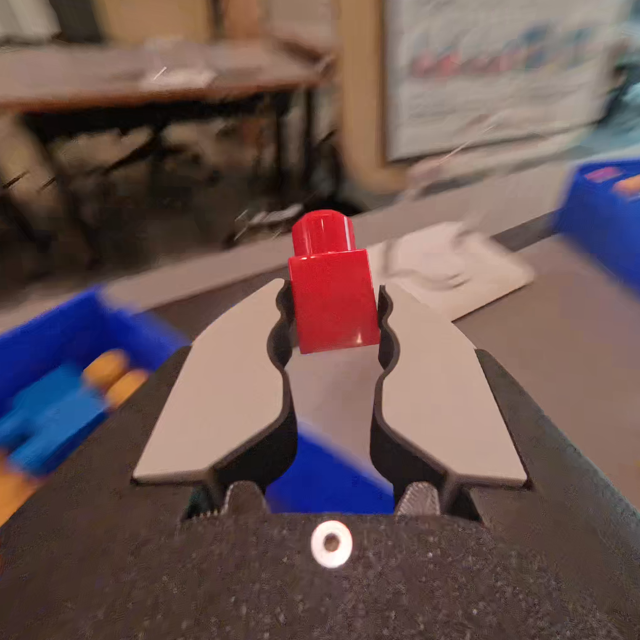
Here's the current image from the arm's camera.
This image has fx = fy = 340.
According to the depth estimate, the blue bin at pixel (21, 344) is 24.7 centimetres from the camera.
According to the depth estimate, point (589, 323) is 39.9 centimetres from the camera.
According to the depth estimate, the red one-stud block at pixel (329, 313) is 12.4 centimetres from the camera.
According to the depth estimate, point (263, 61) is 153.8 centimetres from the camera.
